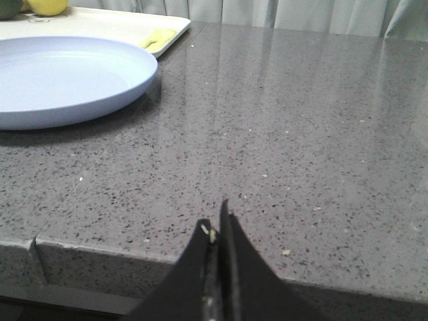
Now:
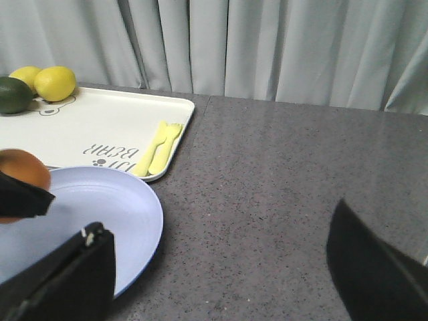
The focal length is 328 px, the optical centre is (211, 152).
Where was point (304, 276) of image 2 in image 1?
[309, 120]
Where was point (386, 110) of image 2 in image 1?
[386, 36]
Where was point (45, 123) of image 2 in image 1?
[35, 26]
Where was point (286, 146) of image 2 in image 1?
[286, 51]
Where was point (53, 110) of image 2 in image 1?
[43, 20]
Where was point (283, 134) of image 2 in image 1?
[283, 45]
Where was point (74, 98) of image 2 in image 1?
[65, 16]
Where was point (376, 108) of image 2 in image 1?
[376, 34]
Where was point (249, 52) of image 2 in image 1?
out of view
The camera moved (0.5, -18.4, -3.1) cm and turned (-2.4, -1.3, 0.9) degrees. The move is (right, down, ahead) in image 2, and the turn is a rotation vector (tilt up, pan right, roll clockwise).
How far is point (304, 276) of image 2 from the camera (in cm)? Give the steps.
Match in image 1: (309, 120)
Lens distortion: small
With the camera's turn undone = (309, 120) rotated by (2.4, 1.3, -0.9) degrees = (317, 104)
Parallax in y = 104 - 276 = -172 px
Pixels from centre = 104 - 152 = -48 px
Depth = (focal length * move down - pixels from centre * move ahead) / parallax = (328 * (-18.4) - (-48) * (-3.1)) / (-172) = (-6035.2 - 148.8) / (-172) = -6184 / (-172) = 36.0 cm
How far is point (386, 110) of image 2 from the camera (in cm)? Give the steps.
Match in image 1: (386, 36)
Lens distortion: small
With the camera's turn undone = (386, 36) rotated by (2.4, 1.3, -0.9) degrees = (397, 16)
Parallax in y = 16 - 110 = -94 px
Pixels from centre = 16 - 152 = -136 px
Depth = (focal length * move down - pixels from centre * move ahead) / parallax = (328 * (-18.4) - (-136) * (-3.1)) / (-94) = (-6035.2 - 421.6) / (-94) = -6456.8 / (-94) = 68.7 cm
